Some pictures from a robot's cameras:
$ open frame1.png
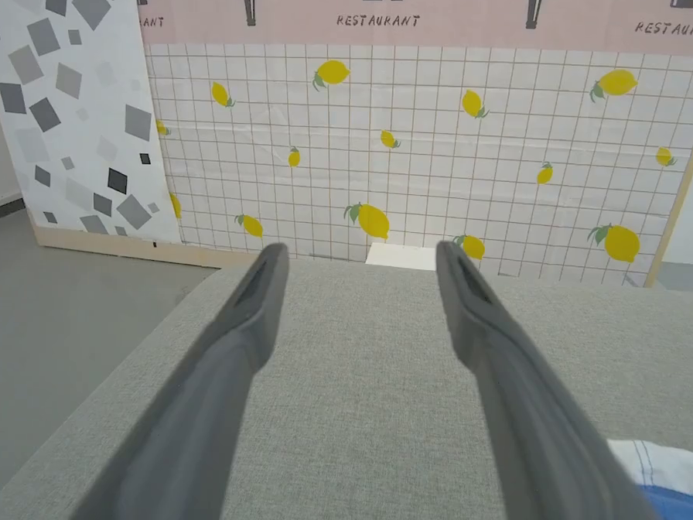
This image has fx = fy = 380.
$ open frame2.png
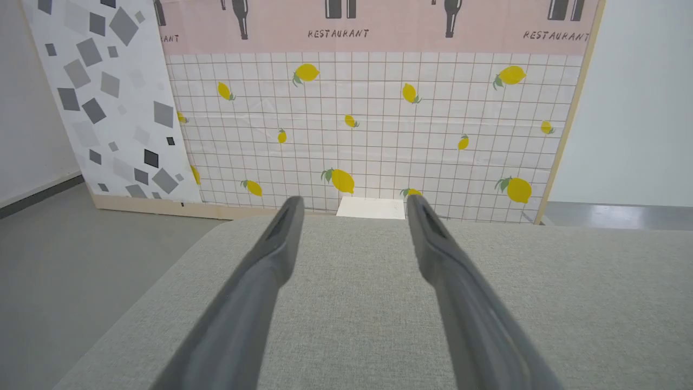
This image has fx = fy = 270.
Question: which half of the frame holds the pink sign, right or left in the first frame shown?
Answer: right

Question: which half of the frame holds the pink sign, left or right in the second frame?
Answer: left

